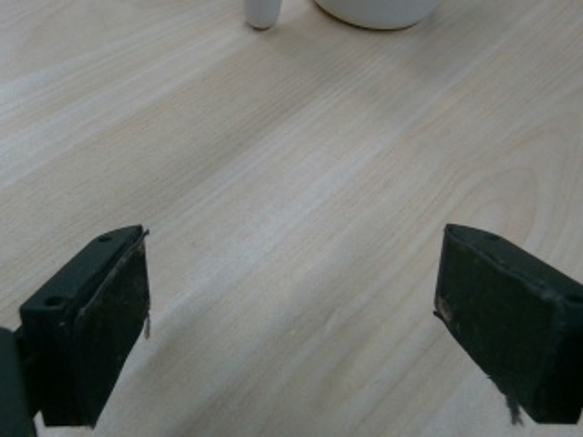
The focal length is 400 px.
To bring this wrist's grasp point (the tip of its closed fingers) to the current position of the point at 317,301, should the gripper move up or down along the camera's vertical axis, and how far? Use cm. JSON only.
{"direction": "down", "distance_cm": 1.9}

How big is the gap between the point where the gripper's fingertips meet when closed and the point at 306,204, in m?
0.034

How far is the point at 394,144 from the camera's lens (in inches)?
6.50

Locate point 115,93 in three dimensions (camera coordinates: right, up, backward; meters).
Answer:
(-0.073, 0.052, -0.159)

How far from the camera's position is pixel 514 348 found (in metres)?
0.074

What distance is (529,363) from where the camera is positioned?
71 mm

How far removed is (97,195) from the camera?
0.135 metres

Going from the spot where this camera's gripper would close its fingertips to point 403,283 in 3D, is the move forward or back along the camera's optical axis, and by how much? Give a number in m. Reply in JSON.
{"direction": "forward", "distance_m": 0.021}

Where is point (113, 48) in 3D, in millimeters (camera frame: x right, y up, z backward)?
(-80, 77, -172)

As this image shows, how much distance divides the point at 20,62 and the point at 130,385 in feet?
0.473

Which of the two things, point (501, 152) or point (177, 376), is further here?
point (501, 152)

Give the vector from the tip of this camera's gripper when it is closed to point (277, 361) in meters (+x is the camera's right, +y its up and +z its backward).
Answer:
(-0.005, -0.035, -0.003)

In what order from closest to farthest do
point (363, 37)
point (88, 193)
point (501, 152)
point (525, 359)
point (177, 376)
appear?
1. point (525, 359)
2. point (177, 376)
3. point (88, 193)
4. point (501, 152)
5. point (363, 37)

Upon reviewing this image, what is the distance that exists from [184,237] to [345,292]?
0.185 feet

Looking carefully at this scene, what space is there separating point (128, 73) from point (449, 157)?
13.9 cm

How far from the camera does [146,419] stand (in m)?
0.104

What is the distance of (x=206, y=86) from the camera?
0.167m

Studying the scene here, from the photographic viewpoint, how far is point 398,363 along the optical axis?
122 mm

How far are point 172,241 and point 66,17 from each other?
0.429 feet

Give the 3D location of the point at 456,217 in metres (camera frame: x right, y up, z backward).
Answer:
(0.061, 0.000, -0.151)

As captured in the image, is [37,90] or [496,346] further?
[37,90]

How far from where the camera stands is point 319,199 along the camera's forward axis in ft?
0.482

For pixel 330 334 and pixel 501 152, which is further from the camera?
pixel 501 152

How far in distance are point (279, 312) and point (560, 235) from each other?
11.0cm

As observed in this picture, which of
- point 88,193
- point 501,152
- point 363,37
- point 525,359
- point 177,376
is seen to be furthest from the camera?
point 363,37

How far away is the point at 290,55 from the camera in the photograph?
184mm
